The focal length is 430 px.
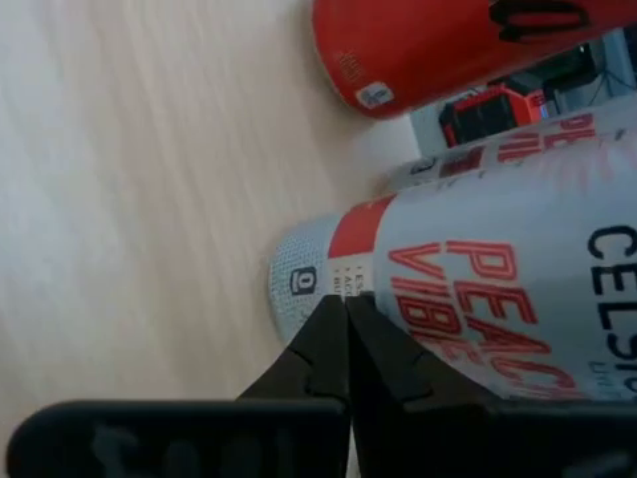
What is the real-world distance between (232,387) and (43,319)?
0.186ft

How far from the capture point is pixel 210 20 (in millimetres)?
145

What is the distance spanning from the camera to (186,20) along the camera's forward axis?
0.454 feet

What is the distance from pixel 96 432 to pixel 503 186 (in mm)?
85

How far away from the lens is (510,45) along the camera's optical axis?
0.135 m

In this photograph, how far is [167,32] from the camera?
0.133 meters

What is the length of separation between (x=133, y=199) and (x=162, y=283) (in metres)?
0.025

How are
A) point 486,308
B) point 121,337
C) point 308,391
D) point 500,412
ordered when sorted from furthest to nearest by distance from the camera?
point 121,337, point 486,308, point 308,391, point 500,412

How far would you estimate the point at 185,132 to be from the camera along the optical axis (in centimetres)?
13.3

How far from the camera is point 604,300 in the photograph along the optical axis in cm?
7.3

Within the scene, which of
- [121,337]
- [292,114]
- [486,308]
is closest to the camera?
[486,308]

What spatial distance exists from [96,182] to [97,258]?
20mm

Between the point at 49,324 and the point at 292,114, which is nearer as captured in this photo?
the point at 49,324

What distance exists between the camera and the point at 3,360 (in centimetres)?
9.3

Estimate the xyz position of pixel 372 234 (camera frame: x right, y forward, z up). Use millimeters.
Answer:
(13, 110, 1)

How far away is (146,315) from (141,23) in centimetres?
8.7

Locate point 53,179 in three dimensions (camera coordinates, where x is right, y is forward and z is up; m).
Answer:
(-0.067, 0.106, 0.015)

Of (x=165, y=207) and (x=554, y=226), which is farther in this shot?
(x=165, y=207)

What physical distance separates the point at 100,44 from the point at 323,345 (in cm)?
10.5

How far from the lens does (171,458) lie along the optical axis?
34 millimetres

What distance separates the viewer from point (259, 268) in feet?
0.473

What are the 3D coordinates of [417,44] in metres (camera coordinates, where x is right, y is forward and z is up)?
(0.032, 0.143, 0.064)

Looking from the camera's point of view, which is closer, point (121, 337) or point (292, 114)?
point (121, 337)
